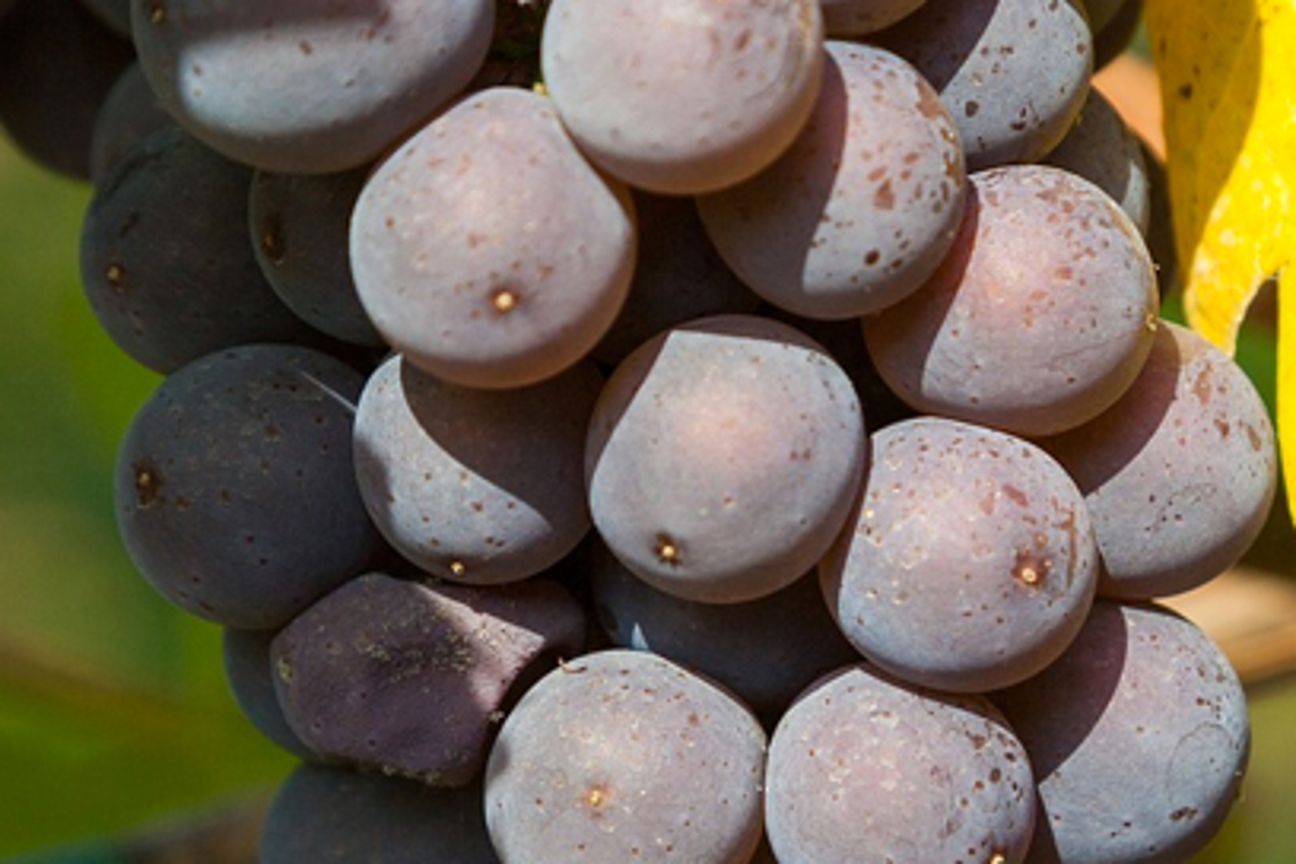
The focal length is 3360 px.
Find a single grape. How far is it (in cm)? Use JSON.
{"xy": [309, 4], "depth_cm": 13.8}
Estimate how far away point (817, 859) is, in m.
0.15
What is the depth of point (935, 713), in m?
0.15
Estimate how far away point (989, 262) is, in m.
0.15
